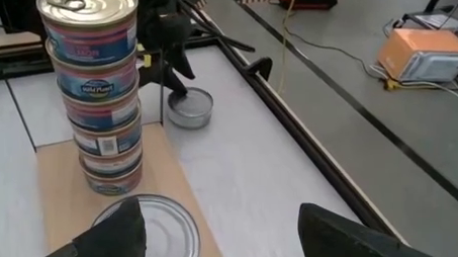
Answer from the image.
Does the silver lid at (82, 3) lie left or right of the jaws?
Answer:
left
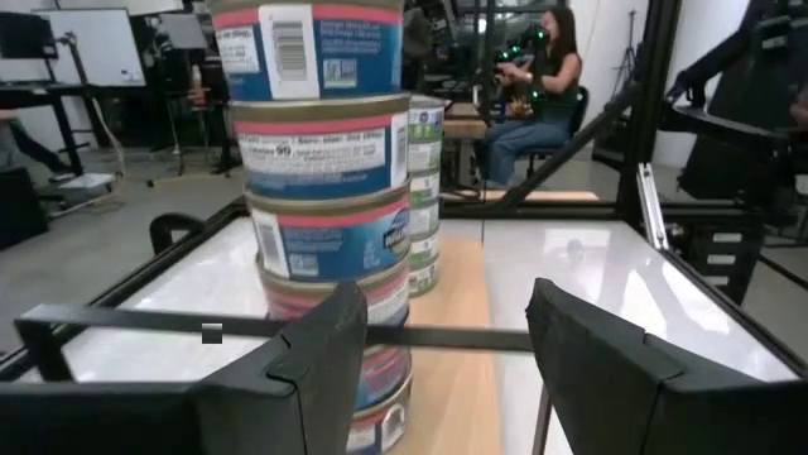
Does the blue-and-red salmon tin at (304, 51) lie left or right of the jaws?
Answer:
left
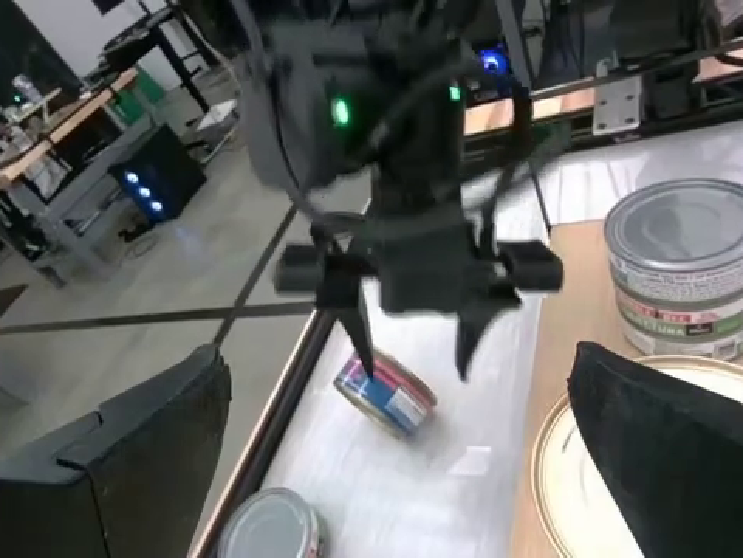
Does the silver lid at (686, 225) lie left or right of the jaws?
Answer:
right
